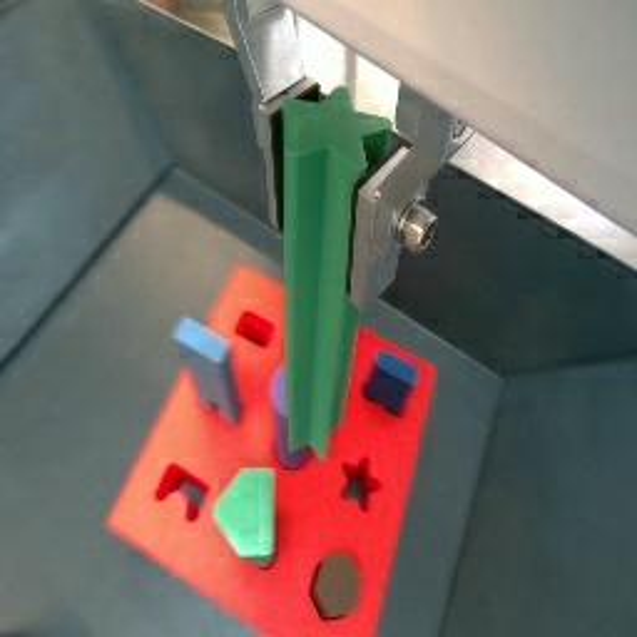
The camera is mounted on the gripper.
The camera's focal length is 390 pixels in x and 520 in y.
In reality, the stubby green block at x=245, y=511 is 3.7cm wide.
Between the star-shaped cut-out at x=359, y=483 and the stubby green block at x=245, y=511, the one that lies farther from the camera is the star-shaped cut-out.
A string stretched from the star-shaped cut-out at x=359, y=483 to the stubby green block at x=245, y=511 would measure 15.7cm.
